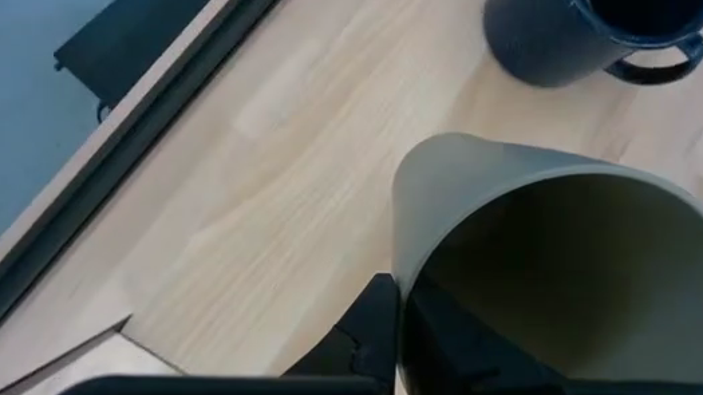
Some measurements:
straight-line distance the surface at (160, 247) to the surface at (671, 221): 29 cm
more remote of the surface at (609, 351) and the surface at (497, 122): The surface at (497, 122)
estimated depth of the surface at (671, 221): 11 cm
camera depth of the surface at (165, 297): 26 cm
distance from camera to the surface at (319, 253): 28 cm
